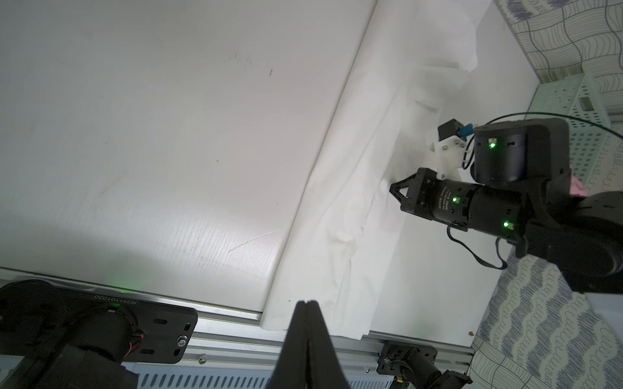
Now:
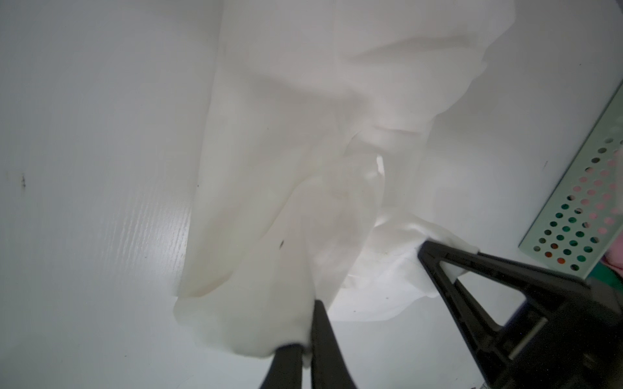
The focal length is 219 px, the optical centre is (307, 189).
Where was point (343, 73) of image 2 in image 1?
[409, 54]
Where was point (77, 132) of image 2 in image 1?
[301, 53]
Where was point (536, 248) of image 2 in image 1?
hidden
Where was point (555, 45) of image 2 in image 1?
[497, 68]
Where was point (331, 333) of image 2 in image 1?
on the gripper
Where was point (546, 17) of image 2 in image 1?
[492, 53]
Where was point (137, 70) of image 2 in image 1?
[331, 32]
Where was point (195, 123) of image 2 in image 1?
[346, 62]
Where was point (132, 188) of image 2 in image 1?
[313, 88]
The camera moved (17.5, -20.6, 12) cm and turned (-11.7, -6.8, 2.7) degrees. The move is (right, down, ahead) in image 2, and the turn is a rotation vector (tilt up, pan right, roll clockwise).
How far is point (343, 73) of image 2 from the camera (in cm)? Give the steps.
In image 1: (409, 54)
Lens distortion: small, but non-square pixels can throw off triangulation
Depth by eye: about 18.2 cm
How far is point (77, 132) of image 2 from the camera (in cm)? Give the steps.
In image 1: (301, 53)
Lens distortion: small, but non-square pixels can throw off triangulation
Depth by eye: about 15.0 cm
